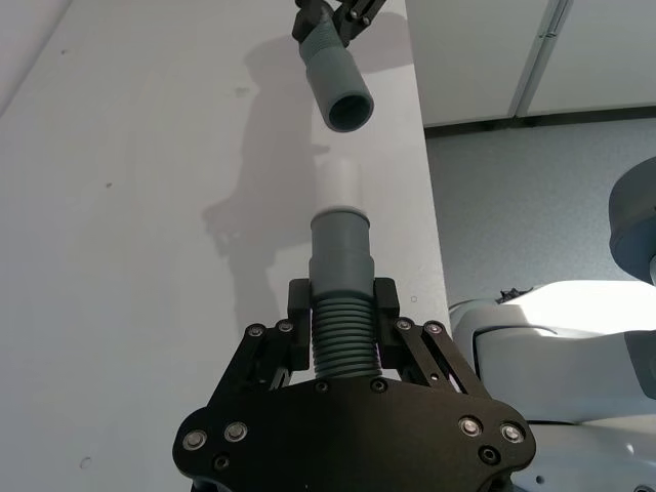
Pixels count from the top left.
3D dist the spot at pixel (650, 392) to the spot at pixel (643, 242): 31 cm
pixel of the corrugated pipe: (339, 342)
camera range to the spot at pixel (210, 188): 38 cm
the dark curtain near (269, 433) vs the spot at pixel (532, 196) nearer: Not in view
